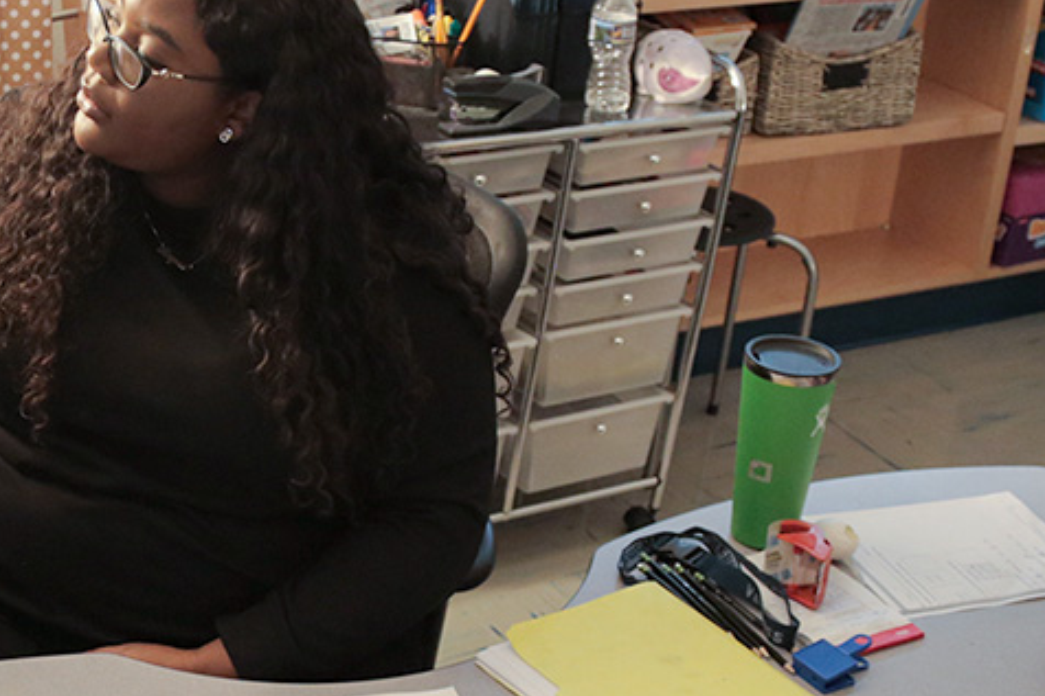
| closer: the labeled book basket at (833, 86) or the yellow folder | yellow folder |
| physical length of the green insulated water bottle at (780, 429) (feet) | 0.6 |
